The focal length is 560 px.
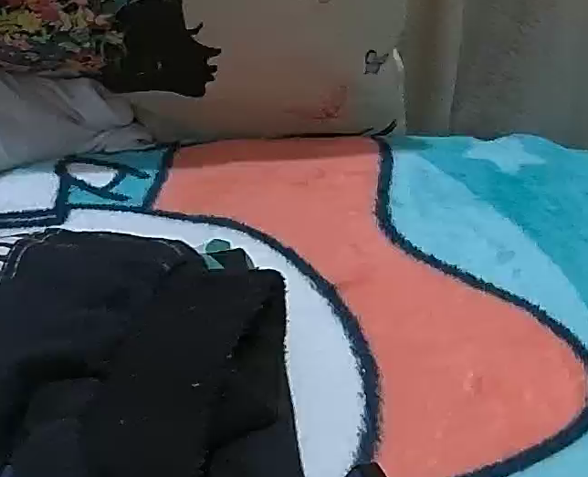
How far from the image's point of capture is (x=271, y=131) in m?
0.36

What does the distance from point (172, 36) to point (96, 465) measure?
9.21 inches

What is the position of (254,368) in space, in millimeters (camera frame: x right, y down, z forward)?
(-12, 42, 177)

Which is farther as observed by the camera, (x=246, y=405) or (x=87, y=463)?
(x=246, y=405)

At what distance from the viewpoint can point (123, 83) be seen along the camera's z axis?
322mm

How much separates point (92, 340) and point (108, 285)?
2.4 centimetres

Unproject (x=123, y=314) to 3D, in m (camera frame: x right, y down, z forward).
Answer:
(-0.053, 0.023, 0.168)

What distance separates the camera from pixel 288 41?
0.989 ft

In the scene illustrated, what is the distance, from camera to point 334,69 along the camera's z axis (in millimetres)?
325

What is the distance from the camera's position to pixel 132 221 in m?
0.29

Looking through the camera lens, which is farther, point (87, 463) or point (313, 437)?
point (313, 437)

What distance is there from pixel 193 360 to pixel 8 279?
0.239ft

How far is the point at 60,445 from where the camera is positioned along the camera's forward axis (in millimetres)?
126

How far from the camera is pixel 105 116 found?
345 mm

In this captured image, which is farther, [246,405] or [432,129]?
[432,129]

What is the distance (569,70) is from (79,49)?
34.0 centimetres

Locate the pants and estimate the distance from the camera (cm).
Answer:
(89, 411), 13.9 cm

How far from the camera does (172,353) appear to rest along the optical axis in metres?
0.16
